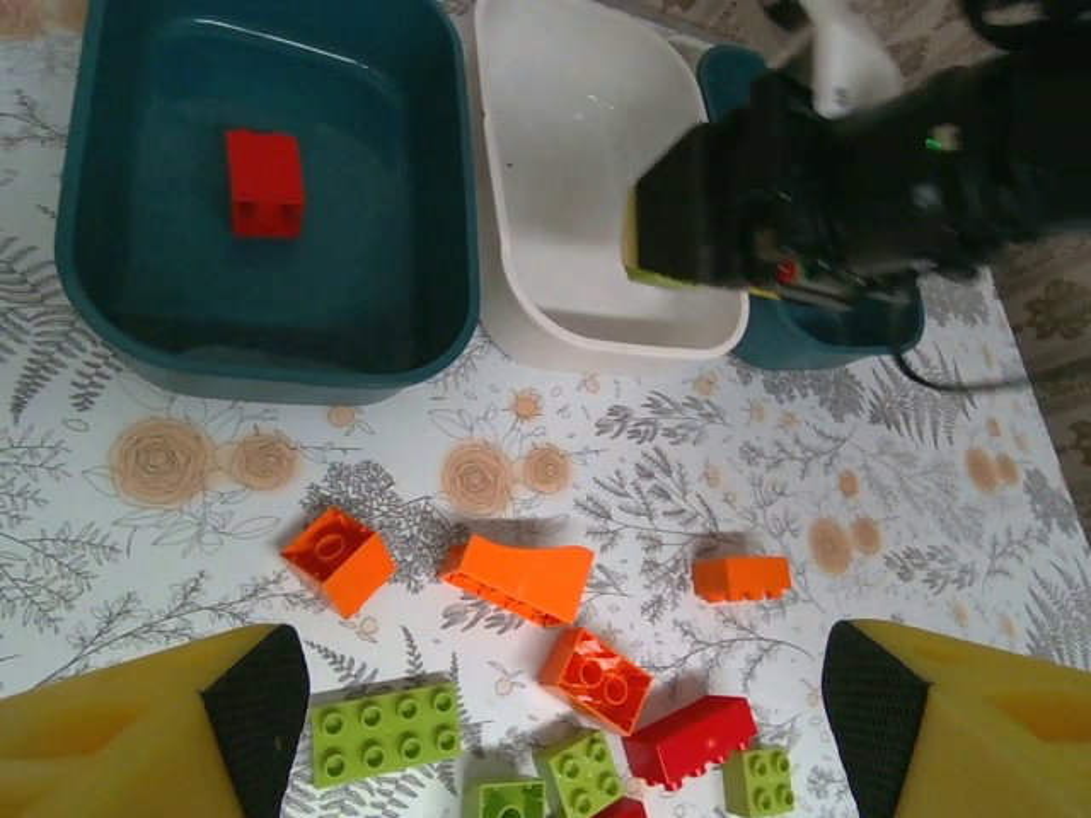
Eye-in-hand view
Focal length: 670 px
**Question:** After a horizontal flip of this frame, like a selfie preview, where would the small green lego @ (369,737) appear: right or left?
**Answer:** Right

**Question:** If you scanned the image starting at its right edge, which would you reach last, the small green lego @ (369,737) or the red lego @ (669,750)?
**Answer:** The small green lego

